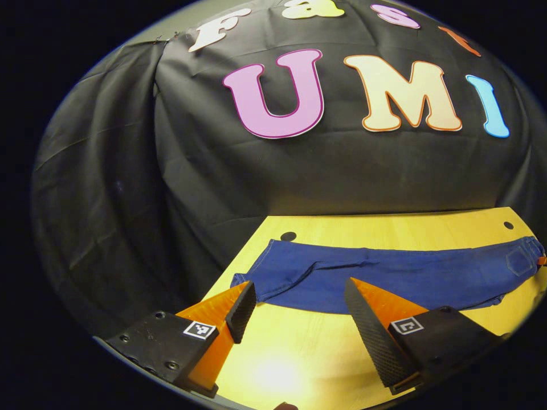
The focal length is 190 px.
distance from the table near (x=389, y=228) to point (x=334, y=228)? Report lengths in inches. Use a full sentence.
The distance separating the table near (x=389, y=228) and point (x=334, y=228) is roughly 7.0in.
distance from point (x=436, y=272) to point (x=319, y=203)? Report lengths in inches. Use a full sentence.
The distance separating point (x=436, y=272) and point (x=319, y=203) is roughly 17.2in.
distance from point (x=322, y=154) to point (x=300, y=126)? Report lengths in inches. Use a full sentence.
The distance separating point (x=322, y=154) and point (x=300, y=126) is roughly 4.4in.
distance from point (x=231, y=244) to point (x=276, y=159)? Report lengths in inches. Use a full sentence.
The distance separating point (x=231, y=244) and point (x=276, y=159) is roughly 20.0in.
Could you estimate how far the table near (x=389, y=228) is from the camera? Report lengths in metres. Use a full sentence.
The camera sees the table near (x=389, y=228) at a depth of 0.472m.
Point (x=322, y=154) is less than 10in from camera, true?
No
